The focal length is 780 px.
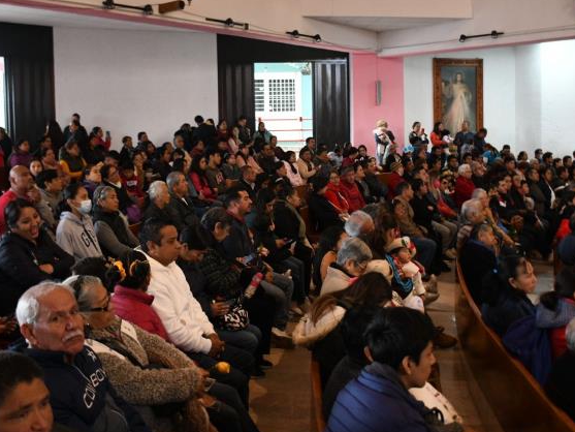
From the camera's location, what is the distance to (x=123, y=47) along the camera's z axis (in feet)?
47.0

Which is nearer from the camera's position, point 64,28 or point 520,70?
point 64,28

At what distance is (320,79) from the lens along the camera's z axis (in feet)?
56.6

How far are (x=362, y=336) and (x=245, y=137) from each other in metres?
11.2

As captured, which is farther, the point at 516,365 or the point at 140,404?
the point at 516,365

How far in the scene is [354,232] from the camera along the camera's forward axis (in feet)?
18.7

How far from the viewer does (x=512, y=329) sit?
14.8 ft

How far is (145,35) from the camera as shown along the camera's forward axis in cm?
1456

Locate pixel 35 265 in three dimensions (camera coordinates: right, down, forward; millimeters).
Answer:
(-1485, 289, 4578)

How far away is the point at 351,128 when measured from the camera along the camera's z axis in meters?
16.8

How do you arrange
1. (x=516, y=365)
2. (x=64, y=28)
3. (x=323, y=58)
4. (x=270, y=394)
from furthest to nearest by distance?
(x=323, y=58), (x=64, y=28), (x=270, y=394), (x=516, y=365)

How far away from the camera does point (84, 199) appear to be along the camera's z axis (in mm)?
5758

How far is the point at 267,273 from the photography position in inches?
233

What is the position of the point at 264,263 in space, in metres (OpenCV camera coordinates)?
(-0.18, 0.37, 6.11)

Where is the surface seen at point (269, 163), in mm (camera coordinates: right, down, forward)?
(-254, -754, 11246)

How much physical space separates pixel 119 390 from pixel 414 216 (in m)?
6.38

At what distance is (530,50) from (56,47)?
10529 millimetres

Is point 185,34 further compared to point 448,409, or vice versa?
point 185,34

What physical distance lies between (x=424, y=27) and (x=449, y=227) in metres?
7.44

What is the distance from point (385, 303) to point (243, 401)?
44.1 inches

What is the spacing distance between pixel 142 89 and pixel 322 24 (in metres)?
3.59

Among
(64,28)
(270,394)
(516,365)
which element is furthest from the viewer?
(64,28)

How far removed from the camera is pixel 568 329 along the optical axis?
3.57 metres
